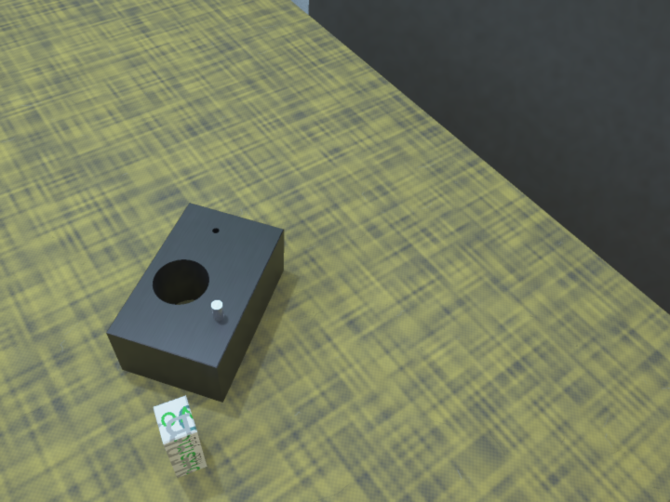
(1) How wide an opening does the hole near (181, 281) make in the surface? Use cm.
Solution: 3.4
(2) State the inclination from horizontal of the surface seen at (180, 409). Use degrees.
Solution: 0
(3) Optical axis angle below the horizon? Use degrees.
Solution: 51
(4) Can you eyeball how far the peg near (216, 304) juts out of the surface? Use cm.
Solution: 1.2
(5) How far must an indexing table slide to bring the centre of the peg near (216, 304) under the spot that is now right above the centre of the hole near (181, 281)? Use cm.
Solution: 3.5
